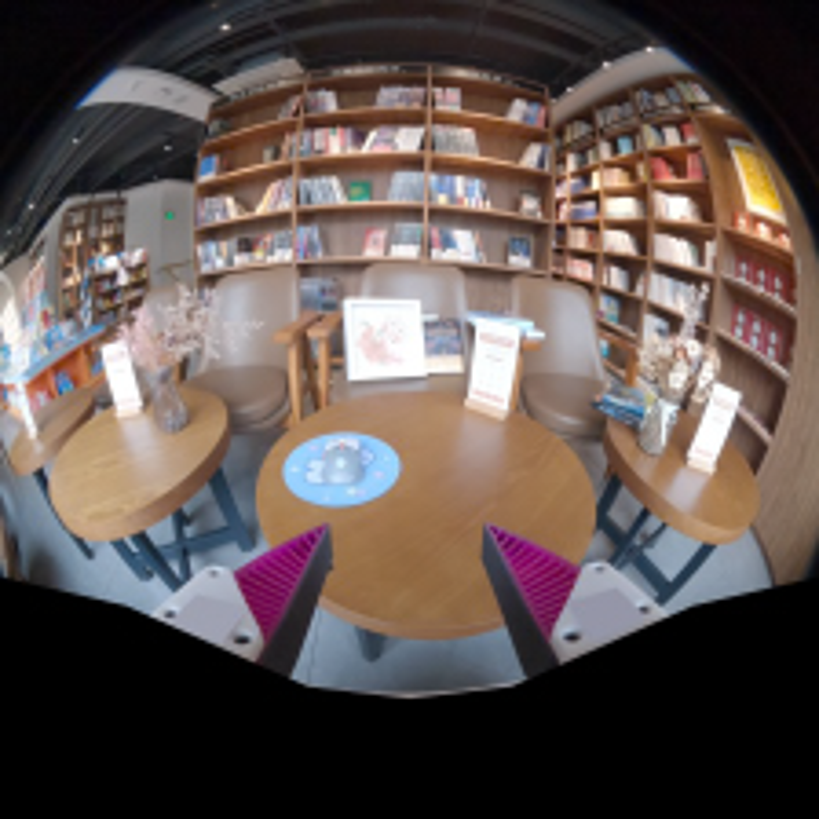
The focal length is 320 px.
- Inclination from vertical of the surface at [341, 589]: 90°
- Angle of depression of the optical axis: 29°
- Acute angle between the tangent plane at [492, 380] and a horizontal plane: 88°
